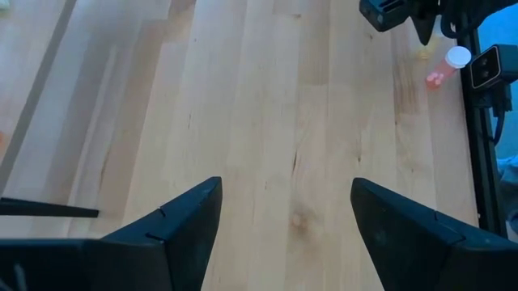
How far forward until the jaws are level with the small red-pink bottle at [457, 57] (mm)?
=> 249 millimetres
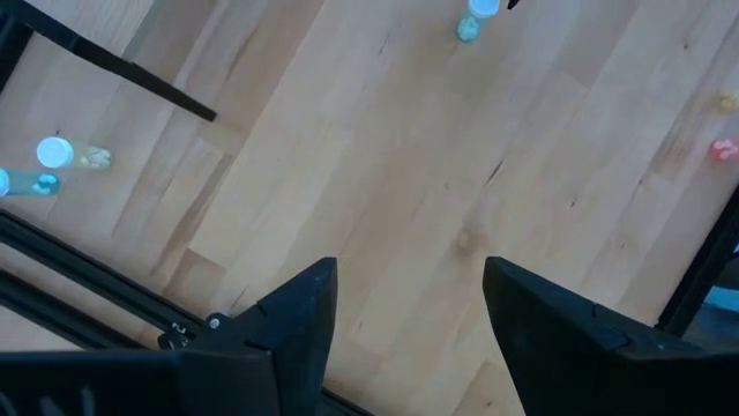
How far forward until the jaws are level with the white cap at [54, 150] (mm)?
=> 221 millimetres
